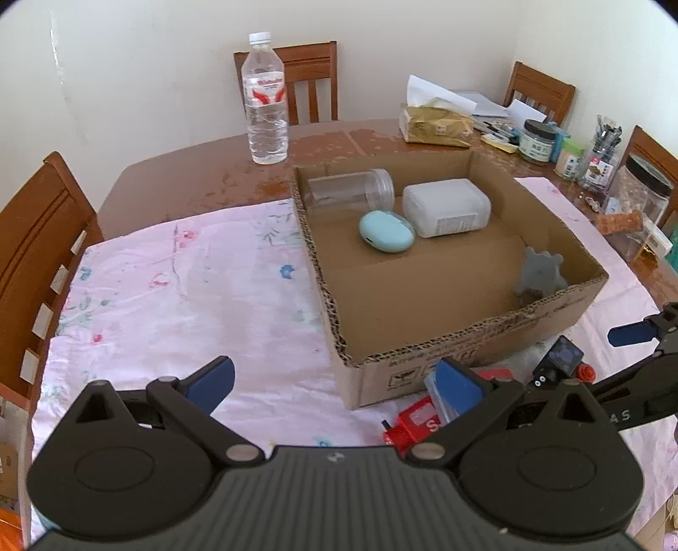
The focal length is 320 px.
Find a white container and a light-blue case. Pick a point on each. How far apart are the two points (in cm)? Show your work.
White container: pixel (445, 207), depth ≈ 31.0 cm
Light-blue case: pixel (387, 232), depth ≈ 30.9 cm
Gap in the image plane ≈ 7.0 cm
Depth gap = 31.0 - 30.9 = 0.1 cm
Straight-line distance = √(gap in the image plane² + depth gap²) = √(7.0² + 0.1²) = 7.0 cm
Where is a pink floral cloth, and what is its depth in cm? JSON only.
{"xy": [178, 296], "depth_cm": 29.6}
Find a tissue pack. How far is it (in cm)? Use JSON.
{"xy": [436, 123], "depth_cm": 50.5}
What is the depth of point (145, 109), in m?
0.954
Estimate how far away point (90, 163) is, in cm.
100.7
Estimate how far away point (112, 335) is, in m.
0.263
